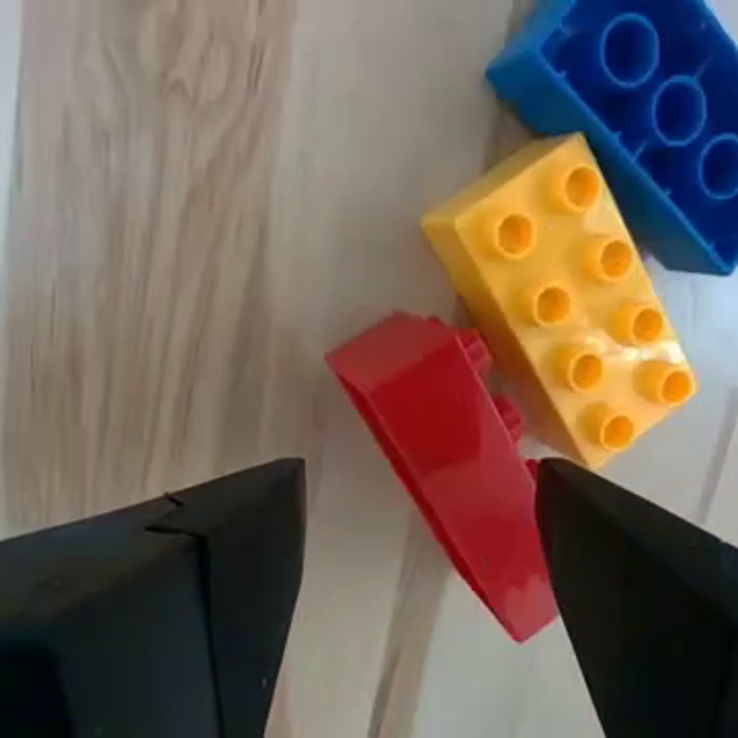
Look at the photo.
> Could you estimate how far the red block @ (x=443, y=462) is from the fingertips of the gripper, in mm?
13mm
